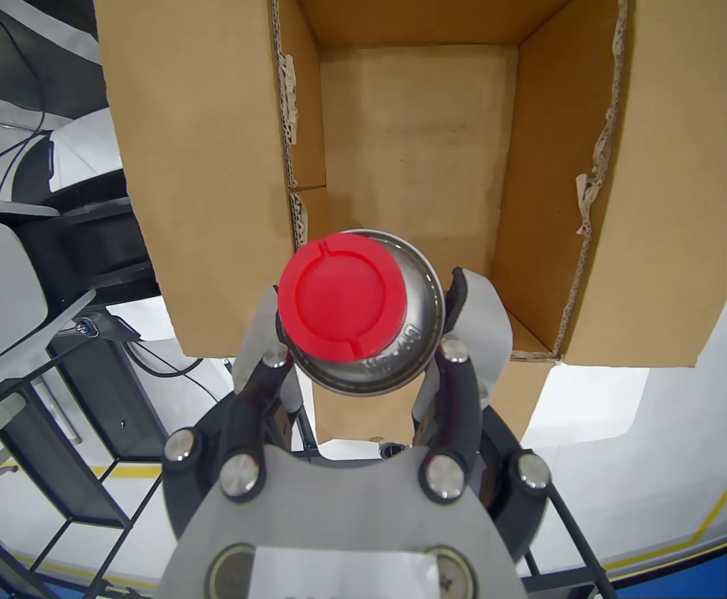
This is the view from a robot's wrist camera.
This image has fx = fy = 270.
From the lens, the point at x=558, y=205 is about 23.1 centimeters away.
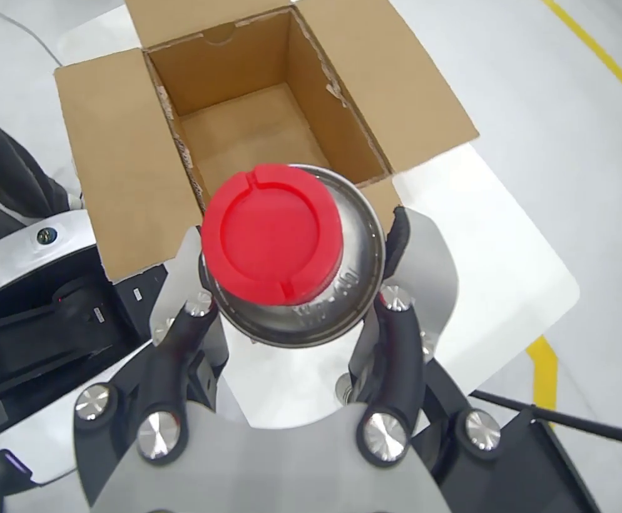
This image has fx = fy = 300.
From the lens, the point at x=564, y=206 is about 136.0 centimeters away.
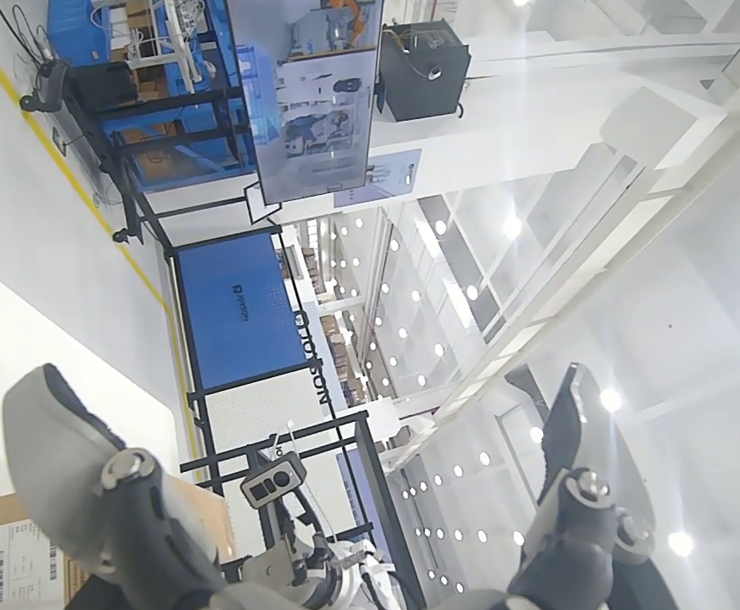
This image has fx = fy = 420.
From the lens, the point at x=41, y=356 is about 50.4 centimeters away.
